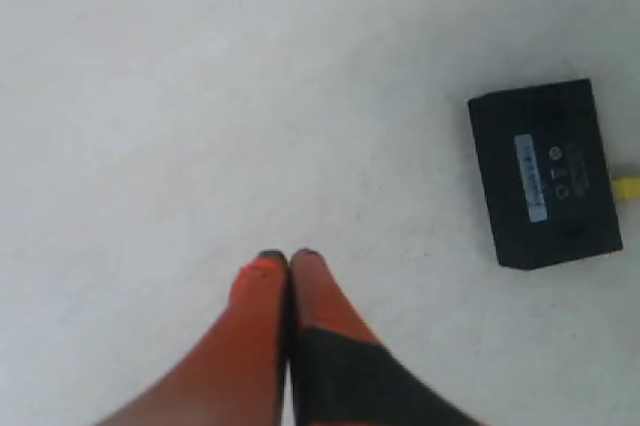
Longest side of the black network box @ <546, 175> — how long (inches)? Approximately 3.2 in
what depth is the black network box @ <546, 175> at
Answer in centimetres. Approximately 24.8 cm
